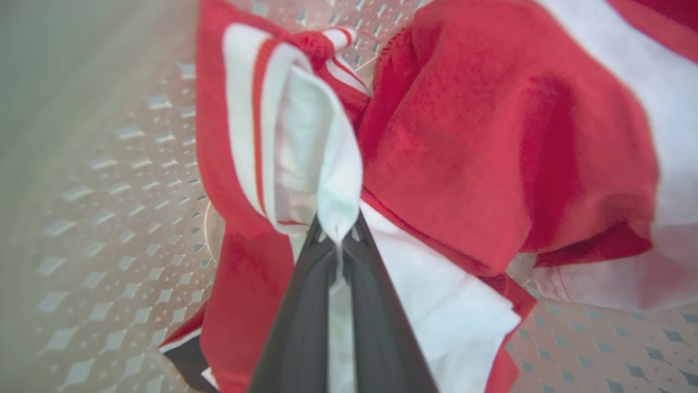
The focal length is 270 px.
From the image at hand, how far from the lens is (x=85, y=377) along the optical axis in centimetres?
8.5

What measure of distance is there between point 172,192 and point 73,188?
0.178 ft

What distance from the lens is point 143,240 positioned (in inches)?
4.86

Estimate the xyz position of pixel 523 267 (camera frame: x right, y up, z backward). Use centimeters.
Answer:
(10.8, -4.9, -16.2)

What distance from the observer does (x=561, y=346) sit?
13.6 cm

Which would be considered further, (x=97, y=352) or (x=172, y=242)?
(x=172, y=242)

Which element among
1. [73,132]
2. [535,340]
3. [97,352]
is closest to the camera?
[73,132]

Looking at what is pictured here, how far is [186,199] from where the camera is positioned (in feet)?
0.502

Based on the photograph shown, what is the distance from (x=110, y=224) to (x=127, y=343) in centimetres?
4.9

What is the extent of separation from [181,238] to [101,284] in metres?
0.050

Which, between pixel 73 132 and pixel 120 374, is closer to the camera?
pixel 73 132

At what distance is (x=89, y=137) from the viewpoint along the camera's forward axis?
7.7cm

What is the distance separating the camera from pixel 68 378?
0.081 metres

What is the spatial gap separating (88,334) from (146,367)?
0.028 metres

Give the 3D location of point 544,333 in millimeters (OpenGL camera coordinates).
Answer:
(111, -83, -146)

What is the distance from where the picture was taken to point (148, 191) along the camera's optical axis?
12.1cm

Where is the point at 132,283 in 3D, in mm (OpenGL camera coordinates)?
(-96, -43, -114)

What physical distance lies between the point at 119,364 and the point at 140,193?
0.226 feet

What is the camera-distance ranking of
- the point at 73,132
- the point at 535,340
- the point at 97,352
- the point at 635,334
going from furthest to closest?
the point at 535,340, the point at 635,334, the point at 97,352, the point at 73,132

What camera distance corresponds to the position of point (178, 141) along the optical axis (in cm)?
11.7

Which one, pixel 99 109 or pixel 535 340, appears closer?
pixel 99 109

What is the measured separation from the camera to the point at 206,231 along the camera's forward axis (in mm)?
169

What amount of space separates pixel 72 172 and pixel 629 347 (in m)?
0.237
